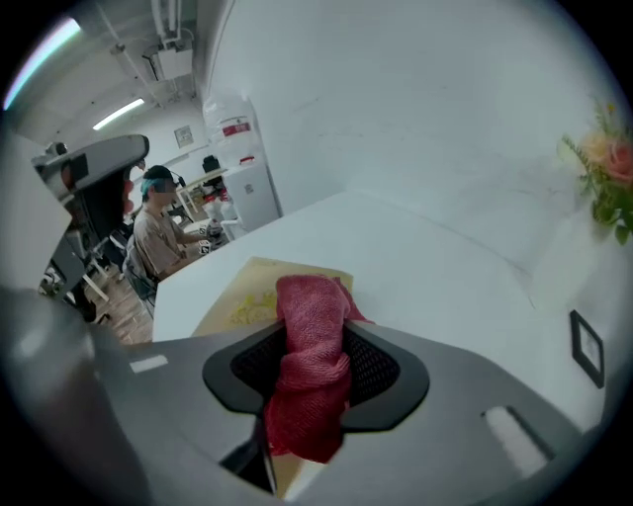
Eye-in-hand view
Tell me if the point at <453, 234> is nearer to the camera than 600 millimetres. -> yes
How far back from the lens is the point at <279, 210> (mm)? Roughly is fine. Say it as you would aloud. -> one thousand ninety-four millimetres
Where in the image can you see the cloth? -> <309, 295>
